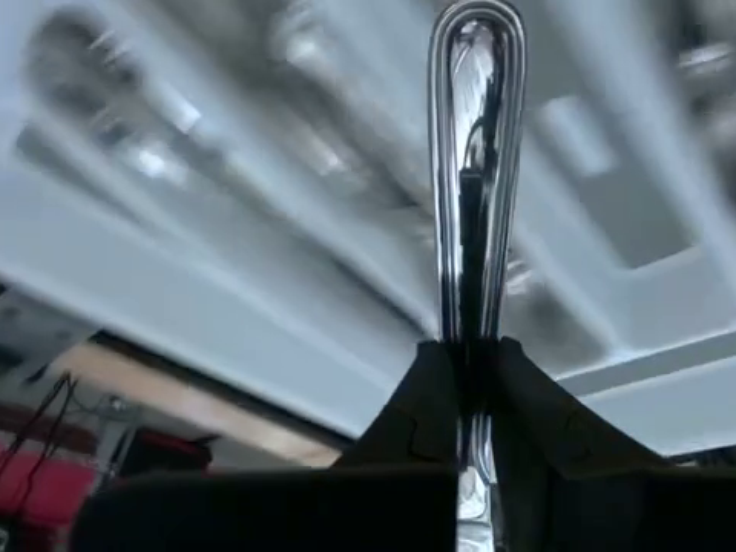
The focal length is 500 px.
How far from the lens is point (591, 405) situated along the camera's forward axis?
0.34 meters

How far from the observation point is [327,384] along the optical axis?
0.31m

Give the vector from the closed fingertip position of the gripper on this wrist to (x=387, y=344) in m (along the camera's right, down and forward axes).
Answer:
(-0.009, 0.020, 0.174)

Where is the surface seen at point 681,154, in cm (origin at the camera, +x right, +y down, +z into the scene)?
(9.9, -3.9, 14.9)

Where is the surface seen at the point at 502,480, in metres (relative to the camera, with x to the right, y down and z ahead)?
(0.020, 0.031, 0.073)

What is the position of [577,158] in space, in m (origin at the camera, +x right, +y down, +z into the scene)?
(0.086, -0.048, 0.198)

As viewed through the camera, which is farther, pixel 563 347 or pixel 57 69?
pixel 563 347

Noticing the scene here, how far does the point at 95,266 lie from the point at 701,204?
0.27m

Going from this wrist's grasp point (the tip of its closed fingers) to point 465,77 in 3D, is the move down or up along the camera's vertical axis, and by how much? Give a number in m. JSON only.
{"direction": "up", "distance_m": 0.057}

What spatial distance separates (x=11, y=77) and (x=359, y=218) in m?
0.13

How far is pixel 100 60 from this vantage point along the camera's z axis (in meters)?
0.18

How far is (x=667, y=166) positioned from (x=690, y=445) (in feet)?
0.74

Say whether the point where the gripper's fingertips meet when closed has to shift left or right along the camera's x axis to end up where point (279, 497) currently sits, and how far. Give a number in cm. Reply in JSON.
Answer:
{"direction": "left", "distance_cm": 2.7}

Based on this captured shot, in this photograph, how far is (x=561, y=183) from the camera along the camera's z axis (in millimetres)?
209

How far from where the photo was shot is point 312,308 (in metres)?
0.27

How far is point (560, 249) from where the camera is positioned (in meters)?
0.21

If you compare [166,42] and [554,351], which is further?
[554,351]

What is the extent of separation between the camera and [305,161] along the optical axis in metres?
0.20

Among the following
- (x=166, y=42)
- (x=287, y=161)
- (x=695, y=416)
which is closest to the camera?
(x=166, y=42)

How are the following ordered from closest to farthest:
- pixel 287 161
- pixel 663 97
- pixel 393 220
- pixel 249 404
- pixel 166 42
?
pixel 663 97
pixel 166 42
pixel 287 161
pixel 393 220
pixel 249 404

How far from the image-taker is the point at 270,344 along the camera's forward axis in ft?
0.94

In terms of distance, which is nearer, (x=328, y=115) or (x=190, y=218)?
(x=328, y=115)

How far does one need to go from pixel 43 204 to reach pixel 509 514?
248 mm

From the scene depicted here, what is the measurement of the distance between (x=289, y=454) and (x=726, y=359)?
1.315 feet

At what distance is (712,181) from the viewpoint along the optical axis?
0.491 ft

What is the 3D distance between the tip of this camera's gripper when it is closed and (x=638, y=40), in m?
0.11

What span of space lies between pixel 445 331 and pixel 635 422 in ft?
0.93
